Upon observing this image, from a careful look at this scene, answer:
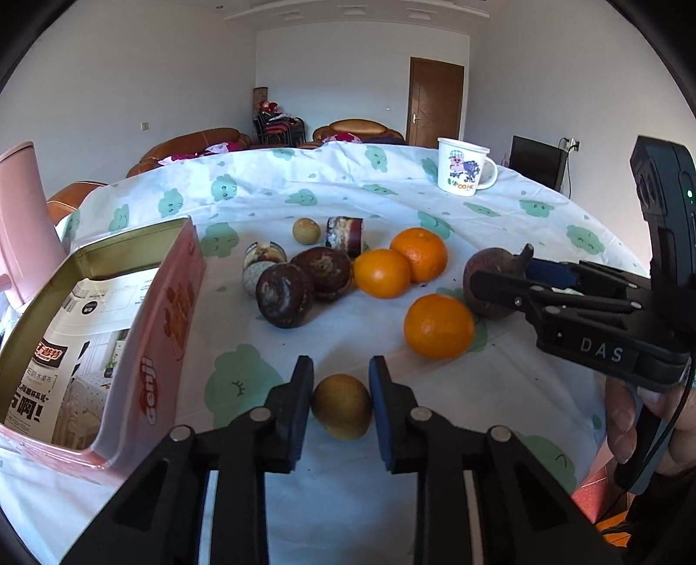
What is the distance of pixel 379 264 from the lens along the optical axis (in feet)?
0.559

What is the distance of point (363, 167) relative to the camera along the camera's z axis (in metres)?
0.440

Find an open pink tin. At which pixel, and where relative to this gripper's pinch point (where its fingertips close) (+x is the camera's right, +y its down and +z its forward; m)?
(174, 304), offset (-0.099, -0.030, 0.006)

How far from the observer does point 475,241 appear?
26.4 cm

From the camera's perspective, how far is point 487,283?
14.1 cm

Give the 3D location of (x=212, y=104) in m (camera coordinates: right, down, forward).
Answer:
(-1.748, -2.626, 2.594)

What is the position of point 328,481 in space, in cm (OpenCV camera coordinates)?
(-0.5, 7.6, 9.0)

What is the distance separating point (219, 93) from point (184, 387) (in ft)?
13.801

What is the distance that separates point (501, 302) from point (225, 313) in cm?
17.3

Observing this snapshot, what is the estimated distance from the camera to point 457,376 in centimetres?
13.2

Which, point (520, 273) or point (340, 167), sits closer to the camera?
point (520, 273)

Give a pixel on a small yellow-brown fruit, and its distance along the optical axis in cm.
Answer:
(342, 407), 9.8 cm

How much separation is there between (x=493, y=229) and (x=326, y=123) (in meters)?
4.394

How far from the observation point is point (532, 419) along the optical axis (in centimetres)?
10.5

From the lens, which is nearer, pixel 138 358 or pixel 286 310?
pixel 138 358

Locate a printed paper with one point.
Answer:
(65,348)

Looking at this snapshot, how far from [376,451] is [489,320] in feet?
0.400

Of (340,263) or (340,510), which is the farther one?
(340,263)

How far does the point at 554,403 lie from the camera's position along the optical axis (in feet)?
0.364

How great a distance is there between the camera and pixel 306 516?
3.04 inches
